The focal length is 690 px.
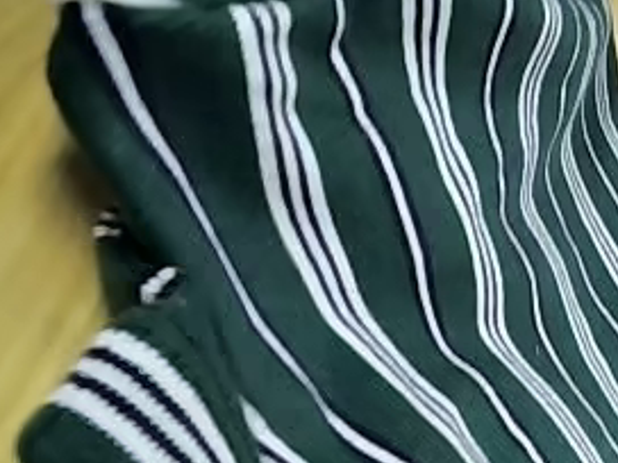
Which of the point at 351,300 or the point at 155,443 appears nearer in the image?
the point at 155,443

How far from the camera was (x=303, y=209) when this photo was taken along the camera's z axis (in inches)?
4.42

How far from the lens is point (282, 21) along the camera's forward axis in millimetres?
114

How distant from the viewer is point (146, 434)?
81 millimetres

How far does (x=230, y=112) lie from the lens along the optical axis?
105 mm

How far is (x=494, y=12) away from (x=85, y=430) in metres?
0.129

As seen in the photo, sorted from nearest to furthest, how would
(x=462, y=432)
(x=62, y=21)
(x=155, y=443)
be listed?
1. (x=155, y=443)
2. (x=62, y=21)
3. (x=462, y=432)

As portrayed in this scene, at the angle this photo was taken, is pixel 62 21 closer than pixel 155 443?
No

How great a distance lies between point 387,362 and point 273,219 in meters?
0.034

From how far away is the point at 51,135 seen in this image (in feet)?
0.341

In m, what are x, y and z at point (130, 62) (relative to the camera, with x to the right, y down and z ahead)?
(-0.022, -0.021, 0.100)

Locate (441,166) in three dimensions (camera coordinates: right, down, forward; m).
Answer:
(0.028, -0.013, 0.147)

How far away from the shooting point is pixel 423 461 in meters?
0.122

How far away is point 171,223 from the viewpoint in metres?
0.101

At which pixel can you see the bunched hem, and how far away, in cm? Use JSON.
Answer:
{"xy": [362, 423], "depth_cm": 11.7}

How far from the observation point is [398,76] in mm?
141

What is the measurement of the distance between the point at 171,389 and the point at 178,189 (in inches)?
1.23

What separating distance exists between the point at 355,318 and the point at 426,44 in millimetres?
59
